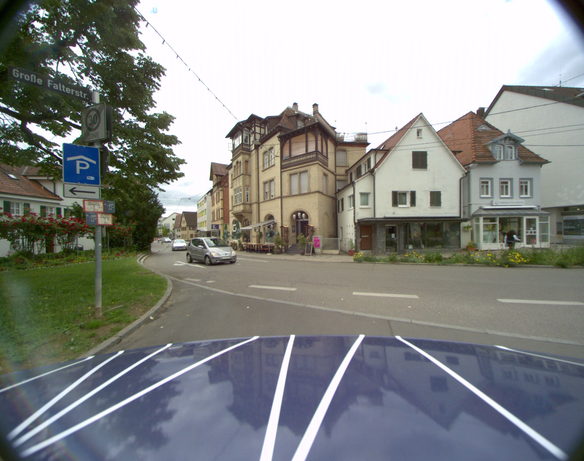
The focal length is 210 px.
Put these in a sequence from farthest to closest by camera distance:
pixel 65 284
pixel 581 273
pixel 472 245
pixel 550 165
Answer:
pixel 550 165
pixel 472 245
pixel 581 273
pixel 65 284

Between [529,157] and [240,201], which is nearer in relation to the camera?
[529,157]

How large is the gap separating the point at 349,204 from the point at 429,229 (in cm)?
764

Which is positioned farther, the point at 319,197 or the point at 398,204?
the point at 319,197

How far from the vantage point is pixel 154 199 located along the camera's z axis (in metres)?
19.5

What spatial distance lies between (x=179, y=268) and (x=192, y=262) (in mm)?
2796

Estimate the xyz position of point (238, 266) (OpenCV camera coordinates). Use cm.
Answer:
(-314, 190, 1169)

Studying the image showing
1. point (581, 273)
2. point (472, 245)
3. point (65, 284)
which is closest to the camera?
point (65, 284)

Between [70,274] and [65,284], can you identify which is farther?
[70,274]

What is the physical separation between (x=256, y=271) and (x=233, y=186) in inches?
726

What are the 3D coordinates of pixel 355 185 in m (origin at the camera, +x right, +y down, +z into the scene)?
(4.56, -3.44, 15.00)

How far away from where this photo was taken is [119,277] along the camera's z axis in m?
7.26

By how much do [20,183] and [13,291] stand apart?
2271 centimetres

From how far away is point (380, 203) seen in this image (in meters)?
14.7

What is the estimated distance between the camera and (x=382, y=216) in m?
14.8

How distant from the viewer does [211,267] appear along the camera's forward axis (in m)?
11.2

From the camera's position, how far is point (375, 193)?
1471 centimetres

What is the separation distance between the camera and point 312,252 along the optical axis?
1638 centimetres

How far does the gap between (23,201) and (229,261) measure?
68.5 feet

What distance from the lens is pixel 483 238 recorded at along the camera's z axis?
14924mm

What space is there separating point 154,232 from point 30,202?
10.1 metres

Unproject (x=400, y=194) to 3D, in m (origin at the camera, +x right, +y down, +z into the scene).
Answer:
(7.97, -2.83, 15.22)

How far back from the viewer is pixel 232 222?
30556 millimetres
